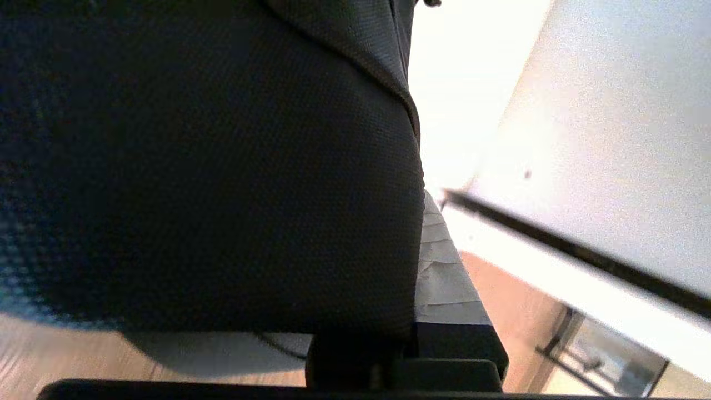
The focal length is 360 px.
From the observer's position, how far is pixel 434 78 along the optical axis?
0.544m

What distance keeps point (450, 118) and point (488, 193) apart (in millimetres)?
146

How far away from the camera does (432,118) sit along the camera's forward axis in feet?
1.891

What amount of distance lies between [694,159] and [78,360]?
0.797 m

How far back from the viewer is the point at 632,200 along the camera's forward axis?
1.573 ft

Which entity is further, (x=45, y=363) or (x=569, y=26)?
(x=569, y=26)

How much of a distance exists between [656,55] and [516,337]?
4.055 feet

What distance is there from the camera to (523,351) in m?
1.578

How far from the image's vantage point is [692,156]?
447mm

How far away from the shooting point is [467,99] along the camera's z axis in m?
0.618

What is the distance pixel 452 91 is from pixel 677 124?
29.9 cm

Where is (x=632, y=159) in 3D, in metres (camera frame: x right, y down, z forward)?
(0.378, -0.064, 0.490)

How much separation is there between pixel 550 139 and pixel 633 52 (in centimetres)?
15.7

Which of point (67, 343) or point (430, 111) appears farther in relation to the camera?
point (430, 111)

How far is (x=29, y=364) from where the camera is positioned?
1.304ft

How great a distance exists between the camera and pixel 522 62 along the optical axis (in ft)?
2.087

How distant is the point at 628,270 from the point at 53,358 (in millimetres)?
709

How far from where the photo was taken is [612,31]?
1.775 feet

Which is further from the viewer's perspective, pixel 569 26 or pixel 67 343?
pixel 569 26

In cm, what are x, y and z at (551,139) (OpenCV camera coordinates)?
(31.1, -10.7, 57.4)

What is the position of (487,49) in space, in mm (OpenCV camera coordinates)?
(219, -264, 603)
